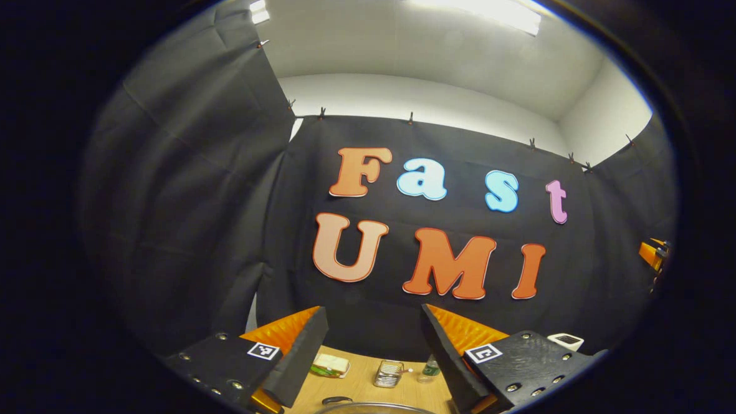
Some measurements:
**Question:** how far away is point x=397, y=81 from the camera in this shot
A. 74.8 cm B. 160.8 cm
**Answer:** B.

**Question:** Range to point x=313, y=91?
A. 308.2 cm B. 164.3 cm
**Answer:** B.

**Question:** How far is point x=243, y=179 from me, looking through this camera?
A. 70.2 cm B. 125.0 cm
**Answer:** A.

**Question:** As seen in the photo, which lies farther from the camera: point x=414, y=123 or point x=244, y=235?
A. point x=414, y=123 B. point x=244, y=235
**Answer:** A.

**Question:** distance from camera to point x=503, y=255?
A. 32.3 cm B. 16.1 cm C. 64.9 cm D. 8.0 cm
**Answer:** C.

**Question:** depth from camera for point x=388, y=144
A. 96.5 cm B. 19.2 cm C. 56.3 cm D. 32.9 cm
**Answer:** A.

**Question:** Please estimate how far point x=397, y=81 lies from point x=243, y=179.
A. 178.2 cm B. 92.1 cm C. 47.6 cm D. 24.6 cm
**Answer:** A.

